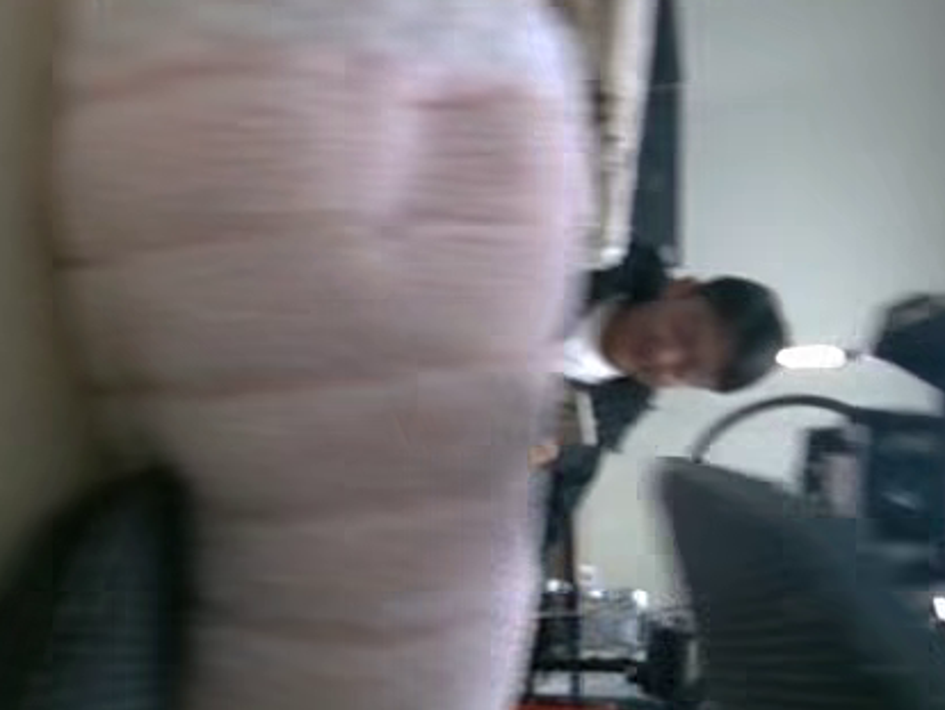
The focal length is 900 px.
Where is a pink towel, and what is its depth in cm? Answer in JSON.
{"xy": [322, 156], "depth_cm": 7.5}
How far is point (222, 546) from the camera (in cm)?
9.0
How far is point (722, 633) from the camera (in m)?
0.088
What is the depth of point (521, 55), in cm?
8.4
